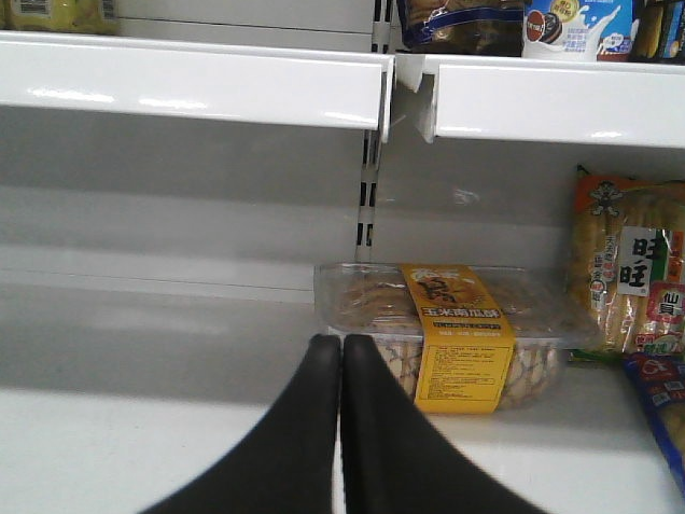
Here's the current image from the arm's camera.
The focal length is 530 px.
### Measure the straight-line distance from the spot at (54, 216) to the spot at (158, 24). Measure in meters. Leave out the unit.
0.261

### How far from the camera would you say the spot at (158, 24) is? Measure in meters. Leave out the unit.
0.550

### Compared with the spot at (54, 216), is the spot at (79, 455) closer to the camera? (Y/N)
Y

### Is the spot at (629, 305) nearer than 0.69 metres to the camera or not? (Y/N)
Y

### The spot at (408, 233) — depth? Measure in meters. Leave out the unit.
0.624

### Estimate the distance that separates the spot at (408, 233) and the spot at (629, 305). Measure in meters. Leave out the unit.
0.241

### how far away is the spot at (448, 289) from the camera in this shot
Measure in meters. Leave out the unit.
0.494

